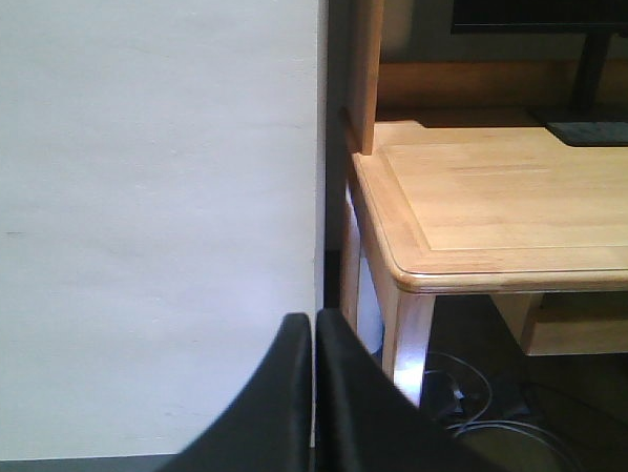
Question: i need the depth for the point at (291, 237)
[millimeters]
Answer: 797 millimeters

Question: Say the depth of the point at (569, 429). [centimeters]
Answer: 124.9 centimeters

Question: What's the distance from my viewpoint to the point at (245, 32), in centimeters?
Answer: 64.1 centimeters

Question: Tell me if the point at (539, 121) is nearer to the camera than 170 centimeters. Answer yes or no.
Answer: yes

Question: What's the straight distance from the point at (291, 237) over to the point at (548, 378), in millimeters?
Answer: 941 millimeters

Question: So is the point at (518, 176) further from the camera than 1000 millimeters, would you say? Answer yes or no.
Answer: no

